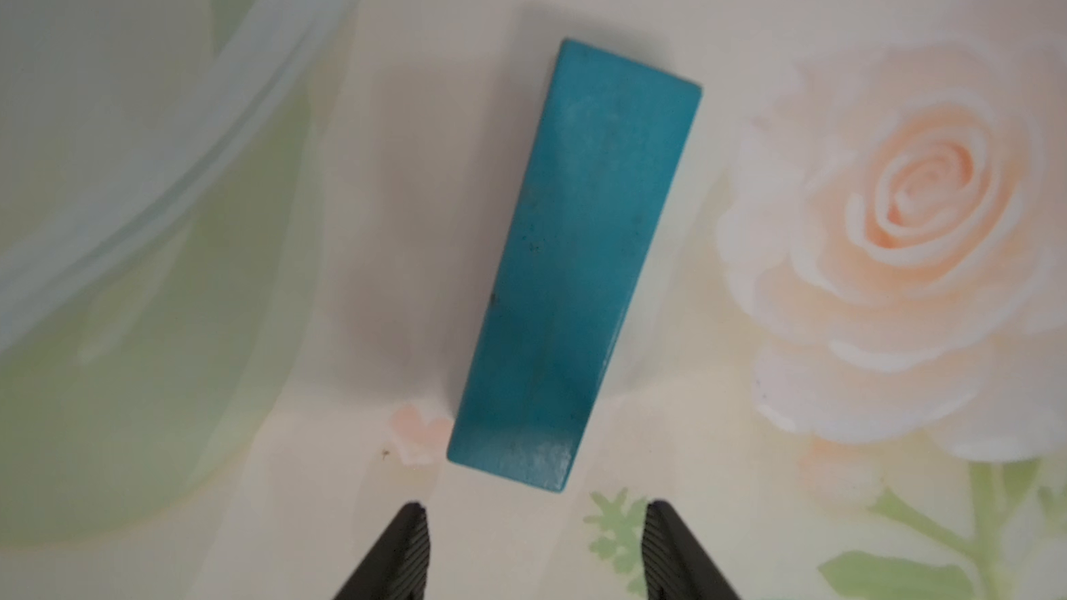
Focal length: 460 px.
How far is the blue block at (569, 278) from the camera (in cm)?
9.8
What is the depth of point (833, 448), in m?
0.119
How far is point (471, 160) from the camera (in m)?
0.105
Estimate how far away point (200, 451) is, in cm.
12.5
